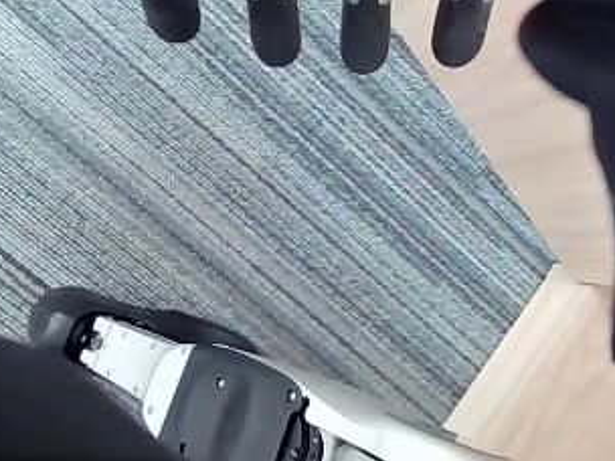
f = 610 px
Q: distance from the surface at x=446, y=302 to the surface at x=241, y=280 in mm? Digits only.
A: 197
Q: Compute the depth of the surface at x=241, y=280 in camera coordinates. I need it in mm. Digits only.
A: 544
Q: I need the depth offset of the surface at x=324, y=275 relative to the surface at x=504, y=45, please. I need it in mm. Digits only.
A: 151
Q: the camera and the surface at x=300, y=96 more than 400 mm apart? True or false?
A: true
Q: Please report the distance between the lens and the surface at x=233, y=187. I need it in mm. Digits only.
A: 539
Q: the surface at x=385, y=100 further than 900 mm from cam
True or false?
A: false
